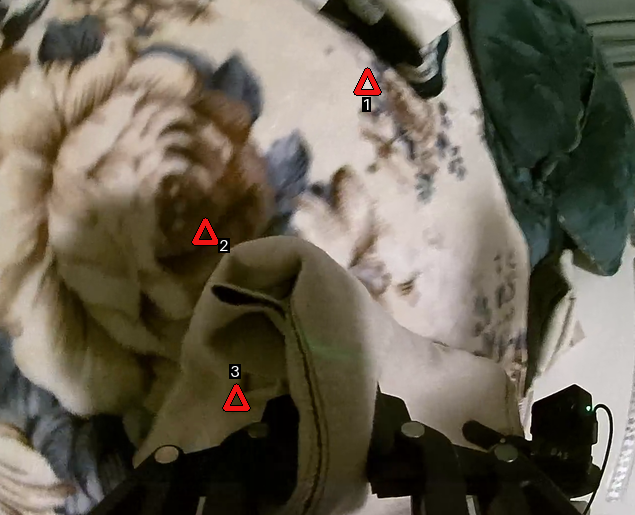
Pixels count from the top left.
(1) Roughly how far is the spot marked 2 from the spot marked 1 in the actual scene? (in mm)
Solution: 195 millimetres.
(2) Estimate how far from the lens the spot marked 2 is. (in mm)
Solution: 140 millimetres.
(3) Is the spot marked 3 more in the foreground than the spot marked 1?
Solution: Yes.
